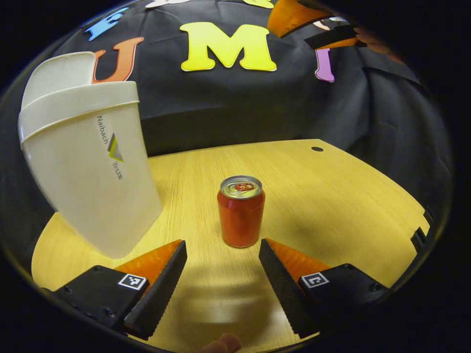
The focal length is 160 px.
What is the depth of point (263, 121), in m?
0.562
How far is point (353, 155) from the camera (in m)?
0.587
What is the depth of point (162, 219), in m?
0.285
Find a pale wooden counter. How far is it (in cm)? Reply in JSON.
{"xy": [334, 196], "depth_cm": 32.1}
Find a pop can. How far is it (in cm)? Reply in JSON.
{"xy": [241, 211], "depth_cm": 17.6}
